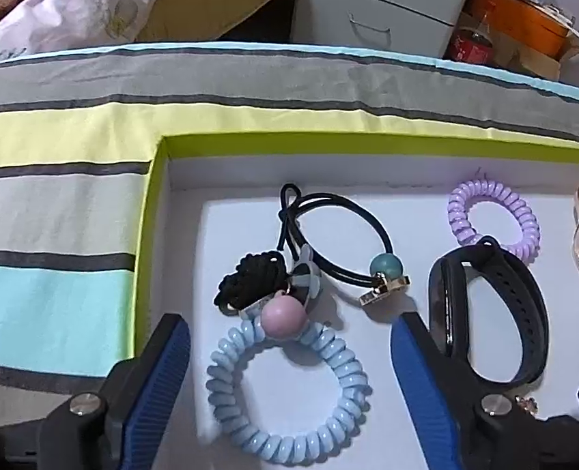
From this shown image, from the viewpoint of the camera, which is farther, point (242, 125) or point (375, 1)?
point (375, 1)

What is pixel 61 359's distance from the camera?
0.136 meters

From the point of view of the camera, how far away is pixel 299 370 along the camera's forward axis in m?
0.145

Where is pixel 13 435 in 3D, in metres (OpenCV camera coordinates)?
(-0.057, 0.043, 0.067)

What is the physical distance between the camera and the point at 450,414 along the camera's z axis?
7.5 centimetres

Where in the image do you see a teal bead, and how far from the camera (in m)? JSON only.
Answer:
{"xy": [386, 267], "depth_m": 0.160}

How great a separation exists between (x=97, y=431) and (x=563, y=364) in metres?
0.186

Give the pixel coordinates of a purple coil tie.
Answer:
(491, 213)

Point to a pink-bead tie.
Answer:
(283, 315)

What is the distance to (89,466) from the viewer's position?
6.0cm

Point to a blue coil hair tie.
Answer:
(287, 394)

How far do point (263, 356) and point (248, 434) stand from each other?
1.18 inches

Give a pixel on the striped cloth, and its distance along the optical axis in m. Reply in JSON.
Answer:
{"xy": [7, 221], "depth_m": 0.164}

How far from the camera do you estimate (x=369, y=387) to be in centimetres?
14.5

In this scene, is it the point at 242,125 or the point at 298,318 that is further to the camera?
the point at 242,125

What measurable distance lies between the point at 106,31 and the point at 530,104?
1.464 feet

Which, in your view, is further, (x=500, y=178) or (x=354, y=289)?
(x=500, y=178)

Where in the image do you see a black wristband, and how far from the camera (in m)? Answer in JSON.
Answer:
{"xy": [491, 324], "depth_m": 0.165}

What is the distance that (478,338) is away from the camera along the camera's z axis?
16.1 centimetres

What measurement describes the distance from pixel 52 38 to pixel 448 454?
468 millimetres

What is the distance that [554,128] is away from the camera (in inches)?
10.22

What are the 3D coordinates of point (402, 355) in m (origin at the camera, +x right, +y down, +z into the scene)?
(0.031, 0.033, 0.108)

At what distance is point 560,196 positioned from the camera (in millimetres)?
216
